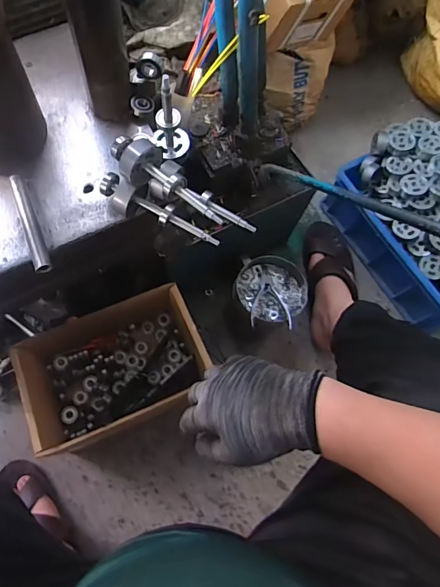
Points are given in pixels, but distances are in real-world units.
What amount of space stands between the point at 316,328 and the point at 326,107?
0.70m

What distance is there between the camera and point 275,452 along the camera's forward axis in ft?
1.30

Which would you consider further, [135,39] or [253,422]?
[135,39]

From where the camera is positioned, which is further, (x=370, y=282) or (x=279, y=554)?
(x=370, y=282)

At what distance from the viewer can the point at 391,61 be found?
123.9 centimetres

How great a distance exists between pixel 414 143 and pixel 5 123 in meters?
0.82

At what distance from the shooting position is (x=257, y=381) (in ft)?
1.36

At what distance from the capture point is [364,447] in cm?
37.3

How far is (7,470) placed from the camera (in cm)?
81.9

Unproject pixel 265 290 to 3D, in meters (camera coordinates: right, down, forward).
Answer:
(0.081, -0.012, 0.790)

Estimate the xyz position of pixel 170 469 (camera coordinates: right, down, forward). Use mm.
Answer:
(-102, 340, 868)

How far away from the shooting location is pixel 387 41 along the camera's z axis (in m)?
1.21

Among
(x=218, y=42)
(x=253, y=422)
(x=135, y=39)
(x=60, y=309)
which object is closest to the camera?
(x=253, y=422)

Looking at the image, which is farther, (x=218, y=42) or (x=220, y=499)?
(x=220, y=499)

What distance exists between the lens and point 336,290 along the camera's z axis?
2.905 feet

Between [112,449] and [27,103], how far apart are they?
673 mm

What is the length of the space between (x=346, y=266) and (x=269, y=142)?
1.365 feet

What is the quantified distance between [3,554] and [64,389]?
0.43 metres

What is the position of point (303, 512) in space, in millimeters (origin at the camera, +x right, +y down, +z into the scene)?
(91, 245, 526)

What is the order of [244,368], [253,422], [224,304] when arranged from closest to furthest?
[253,422] < [244,368] < [224,304]

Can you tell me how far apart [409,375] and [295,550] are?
8.68 inches

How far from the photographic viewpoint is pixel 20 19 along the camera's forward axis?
0.69 m

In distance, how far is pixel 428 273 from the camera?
92.9 centimetres
